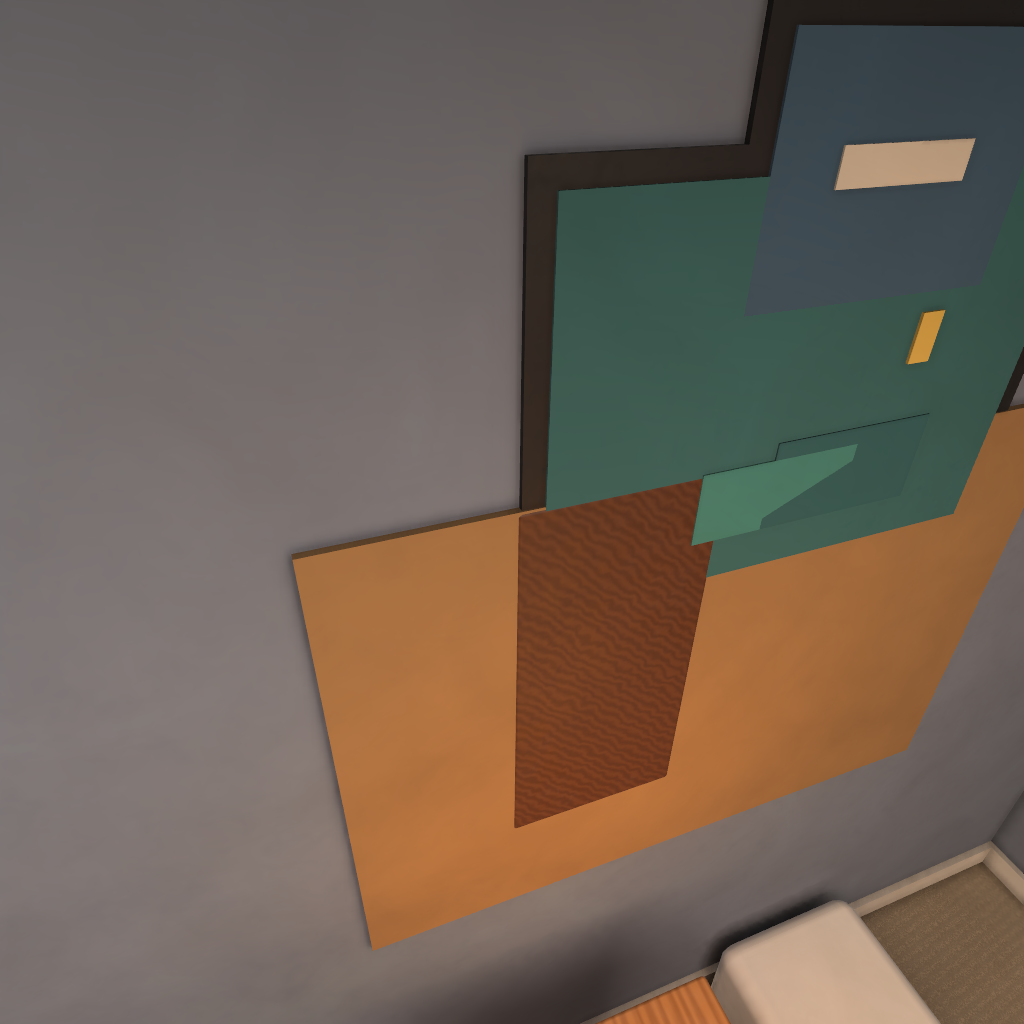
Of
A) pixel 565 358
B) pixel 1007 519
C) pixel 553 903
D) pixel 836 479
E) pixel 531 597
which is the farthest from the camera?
pixel 553 903

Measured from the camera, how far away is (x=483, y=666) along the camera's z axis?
1.138 meters

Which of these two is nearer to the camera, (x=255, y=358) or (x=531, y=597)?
(x=255, y=358)

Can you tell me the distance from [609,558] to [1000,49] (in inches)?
31.79

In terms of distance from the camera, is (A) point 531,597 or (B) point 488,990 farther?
(B) point 488,990

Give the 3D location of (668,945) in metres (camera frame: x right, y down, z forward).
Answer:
(0.441, 1.221, 2.042)

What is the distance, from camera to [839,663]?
152.7 centimetres

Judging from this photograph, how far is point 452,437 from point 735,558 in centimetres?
57.1

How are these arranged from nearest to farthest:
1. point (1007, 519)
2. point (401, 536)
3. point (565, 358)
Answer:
point (565, 358), point (401, 536), point (1007, 519)

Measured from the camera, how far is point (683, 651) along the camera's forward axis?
130.3 centimetres

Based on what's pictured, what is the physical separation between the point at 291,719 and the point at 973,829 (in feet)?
8.120

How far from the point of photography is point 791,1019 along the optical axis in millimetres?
1908

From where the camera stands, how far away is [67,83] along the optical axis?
0.600 metres

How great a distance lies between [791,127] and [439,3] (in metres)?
0.428

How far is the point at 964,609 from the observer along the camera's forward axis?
159.7 cm

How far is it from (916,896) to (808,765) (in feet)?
4.221

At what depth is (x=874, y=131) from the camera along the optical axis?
880 millimetres

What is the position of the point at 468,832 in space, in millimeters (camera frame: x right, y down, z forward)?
(-82, 604, 1366)

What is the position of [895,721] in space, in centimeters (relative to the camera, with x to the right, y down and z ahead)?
(93.7, 51.2, 177.2)

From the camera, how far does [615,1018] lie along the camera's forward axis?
4.816 feet

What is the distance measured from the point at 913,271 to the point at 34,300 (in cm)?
107.8

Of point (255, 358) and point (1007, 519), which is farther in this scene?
point (1007, 519)

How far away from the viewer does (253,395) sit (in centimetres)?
79.4
